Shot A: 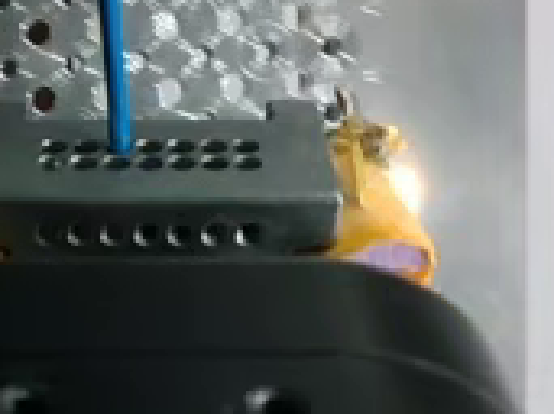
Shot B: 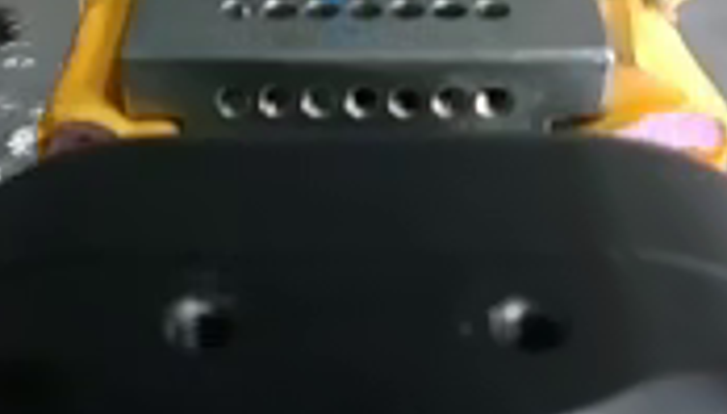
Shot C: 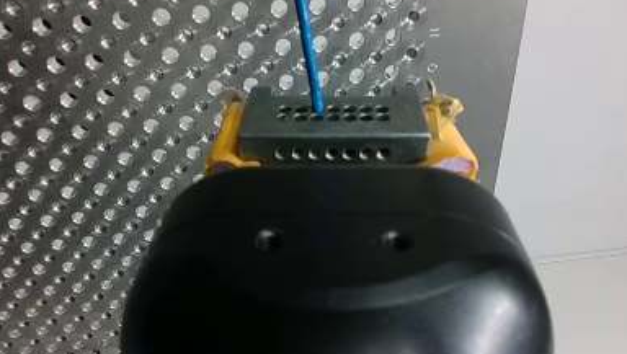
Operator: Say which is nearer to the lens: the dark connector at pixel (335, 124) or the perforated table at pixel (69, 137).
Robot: Going with the dark connector.
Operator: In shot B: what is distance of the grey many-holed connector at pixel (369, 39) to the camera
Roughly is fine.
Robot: Approximately 12 centimetres.
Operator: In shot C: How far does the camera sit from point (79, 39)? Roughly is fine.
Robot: The camera is 26 centimetres from point (79, 39).
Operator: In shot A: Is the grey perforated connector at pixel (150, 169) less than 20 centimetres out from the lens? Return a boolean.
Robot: True
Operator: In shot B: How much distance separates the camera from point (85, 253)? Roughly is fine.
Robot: That's 8 centimetres.
